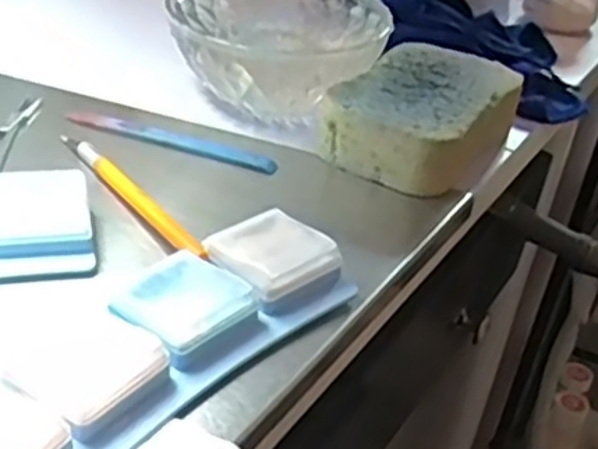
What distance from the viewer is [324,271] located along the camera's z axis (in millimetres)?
339

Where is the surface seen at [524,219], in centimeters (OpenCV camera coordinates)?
(14.2, -0.2, 53.0)

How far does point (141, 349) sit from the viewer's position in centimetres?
28.4

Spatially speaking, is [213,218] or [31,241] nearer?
[31,241]

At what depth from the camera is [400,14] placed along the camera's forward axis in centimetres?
53.1

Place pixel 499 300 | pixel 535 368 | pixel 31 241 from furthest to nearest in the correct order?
pixel 535 368 > pixel 499 300 > pixel 31 241

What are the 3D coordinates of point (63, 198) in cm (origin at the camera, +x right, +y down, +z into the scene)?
(-9.9, -1.0, 35.9)

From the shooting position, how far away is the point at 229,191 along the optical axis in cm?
40.6

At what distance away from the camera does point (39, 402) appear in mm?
262

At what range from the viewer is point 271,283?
32.0 cm

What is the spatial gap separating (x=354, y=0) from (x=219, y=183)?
0.543ft

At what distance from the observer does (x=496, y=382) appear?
31.66 inches

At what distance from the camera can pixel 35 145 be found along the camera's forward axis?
0.426 m

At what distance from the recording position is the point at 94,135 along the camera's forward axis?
17.18 inches

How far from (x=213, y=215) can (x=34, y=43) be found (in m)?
0.311

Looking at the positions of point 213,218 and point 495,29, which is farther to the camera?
point 495,29

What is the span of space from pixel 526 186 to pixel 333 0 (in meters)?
0.263

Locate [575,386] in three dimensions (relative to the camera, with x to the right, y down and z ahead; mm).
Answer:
(319, 188, 958)

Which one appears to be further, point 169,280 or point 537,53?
point 537,53

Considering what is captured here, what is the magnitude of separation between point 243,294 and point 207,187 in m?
0.107

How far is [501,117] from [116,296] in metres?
0.251

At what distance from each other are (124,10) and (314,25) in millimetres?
227

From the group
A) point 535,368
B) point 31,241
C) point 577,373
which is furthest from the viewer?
point 577,373
